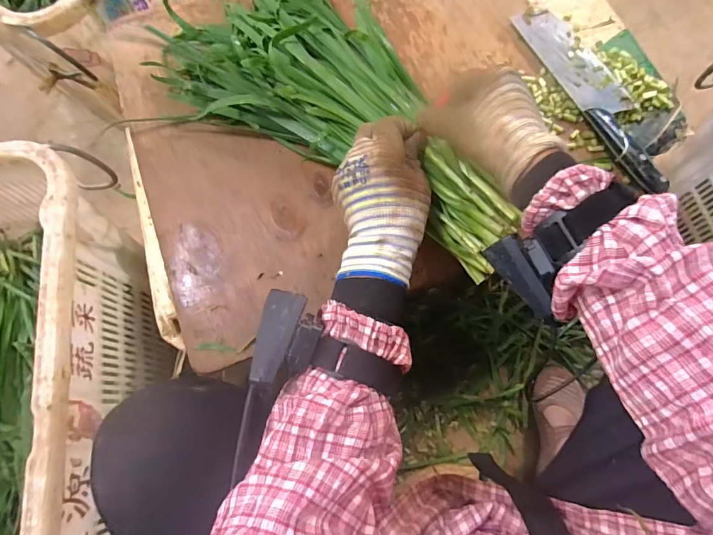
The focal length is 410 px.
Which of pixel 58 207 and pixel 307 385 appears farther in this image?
pixel 58 207

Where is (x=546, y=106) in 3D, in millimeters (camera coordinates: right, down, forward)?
(224, -190, 463)

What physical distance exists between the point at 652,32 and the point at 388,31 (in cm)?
90.8

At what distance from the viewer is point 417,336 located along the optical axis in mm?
750

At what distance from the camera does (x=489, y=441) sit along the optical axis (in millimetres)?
713

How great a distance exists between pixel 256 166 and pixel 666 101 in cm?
49.1

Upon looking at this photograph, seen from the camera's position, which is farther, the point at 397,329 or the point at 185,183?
the point at 185,183

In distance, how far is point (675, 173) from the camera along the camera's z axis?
2.470 ft

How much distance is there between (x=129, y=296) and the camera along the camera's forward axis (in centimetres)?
63.3

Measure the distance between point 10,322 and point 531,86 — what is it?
76.3 cm

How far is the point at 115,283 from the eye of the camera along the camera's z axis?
600 mm

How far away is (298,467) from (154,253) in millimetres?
313

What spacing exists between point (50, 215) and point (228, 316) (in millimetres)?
249

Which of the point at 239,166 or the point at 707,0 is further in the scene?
the point at 707,0

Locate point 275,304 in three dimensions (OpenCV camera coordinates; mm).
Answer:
(-59, 26, 311)

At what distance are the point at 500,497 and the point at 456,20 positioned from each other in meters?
0.55

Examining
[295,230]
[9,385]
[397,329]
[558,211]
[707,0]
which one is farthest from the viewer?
[707,0]

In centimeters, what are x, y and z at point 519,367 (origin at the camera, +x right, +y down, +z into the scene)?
(29.6, 17.8, 73.3)

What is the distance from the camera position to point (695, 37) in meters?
0.96

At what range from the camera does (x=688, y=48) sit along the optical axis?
95.4 cm

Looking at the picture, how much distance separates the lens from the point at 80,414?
0.48m

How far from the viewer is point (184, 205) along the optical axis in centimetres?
46.3

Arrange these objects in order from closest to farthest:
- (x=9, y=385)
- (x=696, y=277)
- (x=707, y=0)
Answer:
(x=696, y=277) → (x=9, y=385) → (x=707, y=0)
